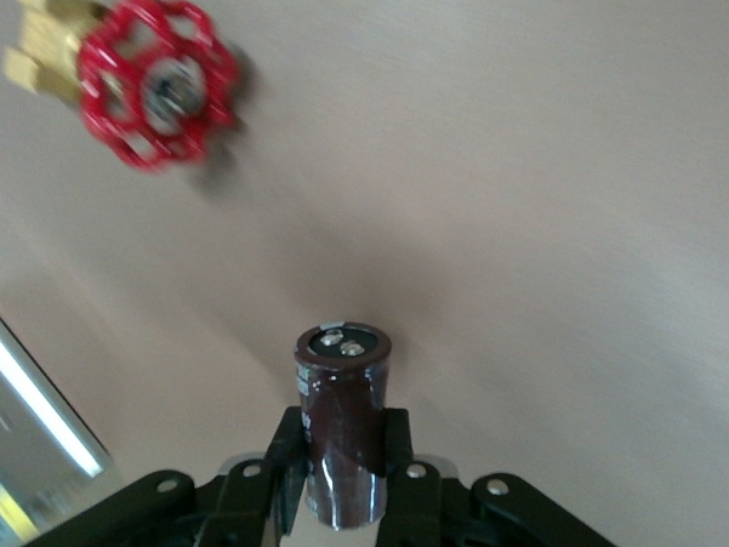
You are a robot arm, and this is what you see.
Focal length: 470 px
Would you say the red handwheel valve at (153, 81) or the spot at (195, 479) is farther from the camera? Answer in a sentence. It's the spot at (195, 479).
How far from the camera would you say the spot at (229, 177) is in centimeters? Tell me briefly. Maybe 17.6 cm.
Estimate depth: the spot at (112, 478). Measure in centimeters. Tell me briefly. Estimated at 22.7 cm.
